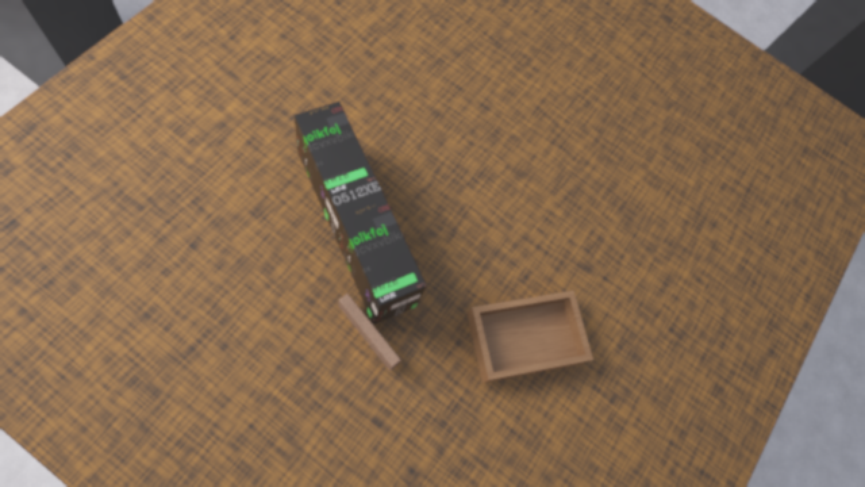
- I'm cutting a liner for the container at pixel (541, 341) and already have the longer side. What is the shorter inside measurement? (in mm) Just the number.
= 73
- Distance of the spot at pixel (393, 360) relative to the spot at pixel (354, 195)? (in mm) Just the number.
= 194
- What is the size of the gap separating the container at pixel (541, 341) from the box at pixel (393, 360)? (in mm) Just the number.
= 97
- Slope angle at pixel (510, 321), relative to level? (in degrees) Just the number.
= 0
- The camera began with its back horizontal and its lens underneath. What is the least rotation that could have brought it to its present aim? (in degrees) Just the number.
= 22
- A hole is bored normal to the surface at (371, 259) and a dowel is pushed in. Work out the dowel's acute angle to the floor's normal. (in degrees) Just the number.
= 0
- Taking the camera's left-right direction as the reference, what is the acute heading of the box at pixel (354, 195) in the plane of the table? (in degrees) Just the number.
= 65
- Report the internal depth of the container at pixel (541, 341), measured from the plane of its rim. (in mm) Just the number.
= 24
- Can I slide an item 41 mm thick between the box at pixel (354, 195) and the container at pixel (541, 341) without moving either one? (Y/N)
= Y
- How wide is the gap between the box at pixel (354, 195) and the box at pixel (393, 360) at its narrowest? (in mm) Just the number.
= 6
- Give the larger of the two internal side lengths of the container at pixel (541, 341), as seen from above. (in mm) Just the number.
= 119
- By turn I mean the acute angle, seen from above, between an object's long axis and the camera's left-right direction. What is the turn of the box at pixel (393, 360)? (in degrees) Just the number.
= 50
